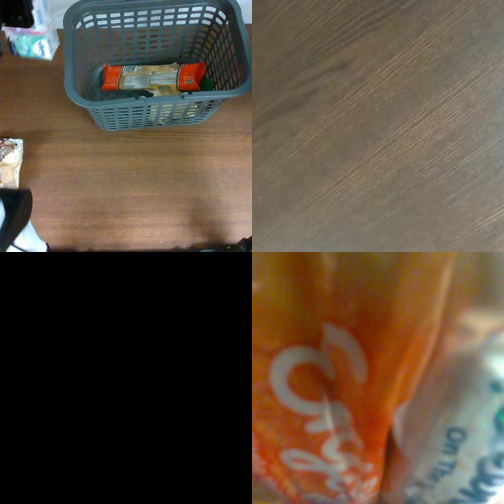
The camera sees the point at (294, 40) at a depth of 13.2 inches.
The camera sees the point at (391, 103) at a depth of 13.4 inches.
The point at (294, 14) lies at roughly 13.0 inches from the camera.
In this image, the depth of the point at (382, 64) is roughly 13.1 inches.
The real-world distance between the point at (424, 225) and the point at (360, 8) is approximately 7.8 inches.
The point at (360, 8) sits 12.7 inches from the camera.
